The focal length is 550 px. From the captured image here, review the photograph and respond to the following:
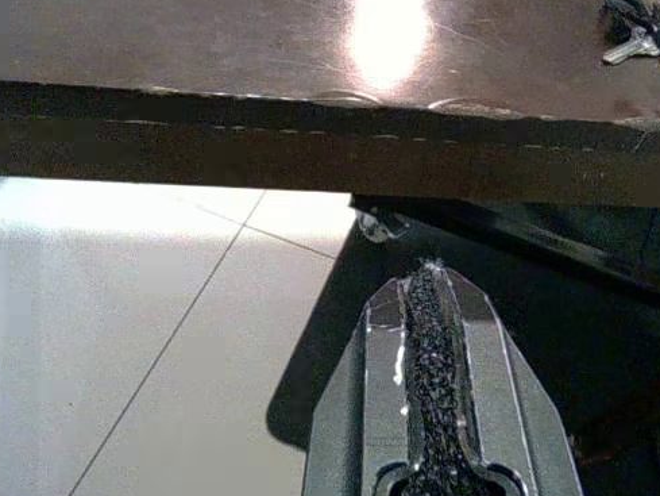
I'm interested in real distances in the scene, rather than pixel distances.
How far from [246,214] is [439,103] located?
0.909 metres

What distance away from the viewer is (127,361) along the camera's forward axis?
35.90 inches

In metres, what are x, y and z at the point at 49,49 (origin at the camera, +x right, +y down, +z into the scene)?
(-0.108, -0.076, 0.216)

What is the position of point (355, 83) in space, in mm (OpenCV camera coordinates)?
(10, -66, 220)

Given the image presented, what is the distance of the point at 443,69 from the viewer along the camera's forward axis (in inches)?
9.11

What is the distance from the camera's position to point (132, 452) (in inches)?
32.89

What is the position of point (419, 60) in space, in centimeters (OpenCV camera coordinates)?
(3.8, -8.0, 23.4)

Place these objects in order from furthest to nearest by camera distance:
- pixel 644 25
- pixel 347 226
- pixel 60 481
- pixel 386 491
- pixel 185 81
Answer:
pixel 347 226 > pixel 60 481 > pixel 644 25 > pixel 185 81 > pixel 386 491

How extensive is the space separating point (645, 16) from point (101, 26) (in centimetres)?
25.8

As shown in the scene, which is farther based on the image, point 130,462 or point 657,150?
point 130,462

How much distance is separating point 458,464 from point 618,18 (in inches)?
11.04

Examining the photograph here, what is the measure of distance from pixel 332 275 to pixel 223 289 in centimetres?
19.8

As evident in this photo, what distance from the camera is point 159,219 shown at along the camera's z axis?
108.4 centimetres

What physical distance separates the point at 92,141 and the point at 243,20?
82 mm

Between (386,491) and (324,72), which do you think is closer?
(386,491)

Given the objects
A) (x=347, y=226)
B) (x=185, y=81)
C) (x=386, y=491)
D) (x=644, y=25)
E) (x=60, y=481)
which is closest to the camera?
(x=386, y=491)

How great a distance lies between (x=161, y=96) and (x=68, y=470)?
30.69 inches

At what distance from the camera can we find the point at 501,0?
0.272 metres

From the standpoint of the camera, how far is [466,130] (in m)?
0.219

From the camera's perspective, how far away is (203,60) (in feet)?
0.723

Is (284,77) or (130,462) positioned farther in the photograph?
(130,462)

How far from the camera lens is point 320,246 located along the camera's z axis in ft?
3.502

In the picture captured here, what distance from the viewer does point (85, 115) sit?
21.2 cm
